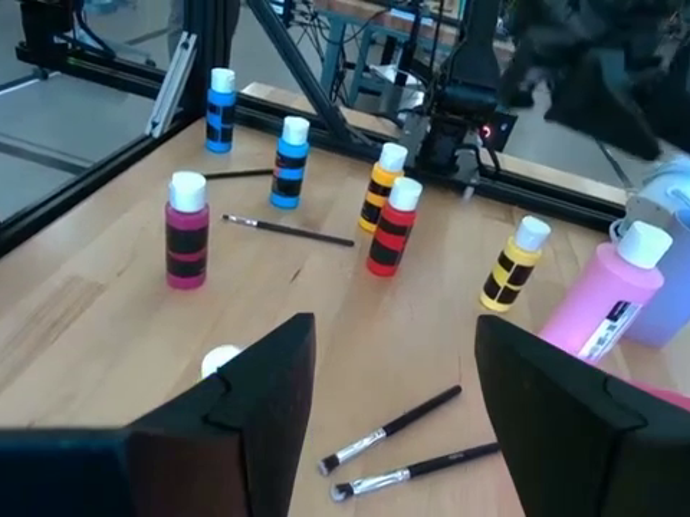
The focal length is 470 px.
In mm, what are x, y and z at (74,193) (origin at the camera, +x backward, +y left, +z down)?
(-476, 274, -66)

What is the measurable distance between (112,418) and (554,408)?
0.306 metres

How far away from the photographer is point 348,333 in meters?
0.406

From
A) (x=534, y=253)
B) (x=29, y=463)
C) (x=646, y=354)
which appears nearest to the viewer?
(x=29, y=463)

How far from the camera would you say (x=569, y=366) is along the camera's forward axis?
0.251 feet

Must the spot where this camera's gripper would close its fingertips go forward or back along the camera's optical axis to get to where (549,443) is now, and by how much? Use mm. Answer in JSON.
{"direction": "back", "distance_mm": 36}

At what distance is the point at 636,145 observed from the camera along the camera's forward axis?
29.7 centimetres

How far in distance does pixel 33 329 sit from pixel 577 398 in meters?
0.383

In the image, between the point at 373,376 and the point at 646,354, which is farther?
the point at 646,354

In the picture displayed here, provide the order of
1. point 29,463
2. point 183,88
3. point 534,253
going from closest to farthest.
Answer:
point 29,463, point 534,253, point 183,88

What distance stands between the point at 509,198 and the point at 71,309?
21.81 inches

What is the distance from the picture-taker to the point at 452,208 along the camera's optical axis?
62.1 centimetres

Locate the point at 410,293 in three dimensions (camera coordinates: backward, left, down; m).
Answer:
(-0.465, -0.065, 0.035)

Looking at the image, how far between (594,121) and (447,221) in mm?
282

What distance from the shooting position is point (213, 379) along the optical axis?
0.240ft

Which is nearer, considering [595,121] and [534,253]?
[595,121]

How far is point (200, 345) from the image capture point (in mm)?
364

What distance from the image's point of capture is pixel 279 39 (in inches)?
23.98

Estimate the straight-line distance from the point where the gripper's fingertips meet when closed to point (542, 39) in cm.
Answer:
26.6

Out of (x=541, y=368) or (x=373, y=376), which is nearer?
(x=541, y=368)

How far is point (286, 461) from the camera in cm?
8.1

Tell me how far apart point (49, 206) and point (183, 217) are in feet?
0.599

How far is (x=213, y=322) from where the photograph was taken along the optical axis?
0.385 m

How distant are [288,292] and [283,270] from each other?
0.031 meters

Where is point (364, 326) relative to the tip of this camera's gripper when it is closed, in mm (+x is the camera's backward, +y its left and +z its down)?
(-306, -4, 43)

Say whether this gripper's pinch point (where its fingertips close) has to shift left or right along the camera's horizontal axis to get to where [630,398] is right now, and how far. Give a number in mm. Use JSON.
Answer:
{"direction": "right", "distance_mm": 27}

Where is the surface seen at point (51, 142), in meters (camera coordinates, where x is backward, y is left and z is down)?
(-2.080, 1.299, -0.512)
